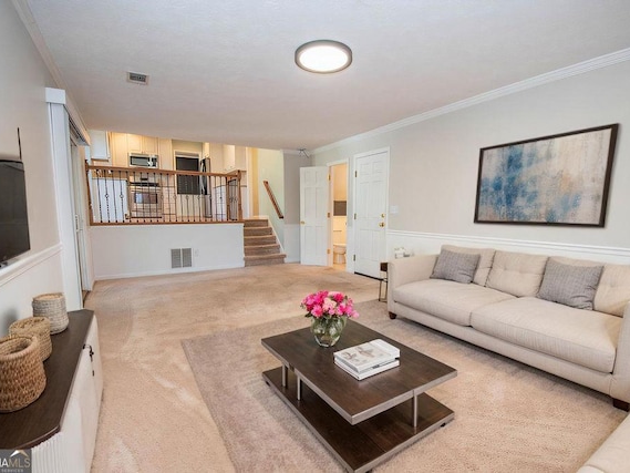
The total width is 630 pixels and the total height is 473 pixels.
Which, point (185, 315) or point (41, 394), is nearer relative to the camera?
point (41, 394)

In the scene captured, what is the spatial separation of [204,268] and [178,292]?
1.59 m

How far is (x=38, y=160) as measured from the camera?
2.21m

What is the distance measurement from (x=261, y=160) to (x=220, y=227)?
2.52m

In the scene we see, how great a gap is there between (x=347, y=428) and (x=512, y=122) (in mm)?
3211

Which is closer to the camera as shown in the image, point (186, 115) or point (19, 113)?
point (19, 113)

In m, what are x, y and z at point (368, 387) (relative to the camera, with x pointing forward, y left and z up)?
(1.47, -0.26, -0.72)

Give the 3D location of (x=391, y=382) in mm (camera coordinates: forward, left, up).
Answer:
(1496, -375, -716)

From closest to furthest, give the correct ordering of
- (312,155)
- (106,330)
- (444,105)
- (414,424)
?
(414,424), (106,330), (444,105), (312,155)

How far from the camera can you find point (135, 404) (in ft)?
6.10

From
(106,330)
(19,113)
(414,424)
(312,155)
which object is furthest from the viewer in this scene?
(312,155)

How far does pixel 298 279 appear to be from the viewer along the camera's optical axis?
5.00m

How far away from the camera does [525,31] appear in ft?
7.03

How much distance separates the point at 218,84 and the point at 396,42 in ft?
5.62

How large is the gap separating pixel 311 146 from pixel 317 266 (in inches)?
94.7

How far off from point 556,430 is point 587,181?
6.79 feet

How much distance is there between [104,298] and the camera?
4.02 m

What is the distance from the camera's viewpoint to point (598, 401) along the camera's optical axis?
73.3 inches

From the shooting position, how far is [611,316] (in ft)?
7.03

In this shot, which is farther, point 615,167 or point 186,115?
point 186,115

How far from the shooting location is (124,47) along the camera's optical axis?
232cm

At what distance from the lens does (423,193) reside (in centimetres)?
406

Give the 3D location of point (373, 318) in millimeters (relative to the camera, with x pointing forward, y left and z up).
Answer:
(3249, -625, -871)
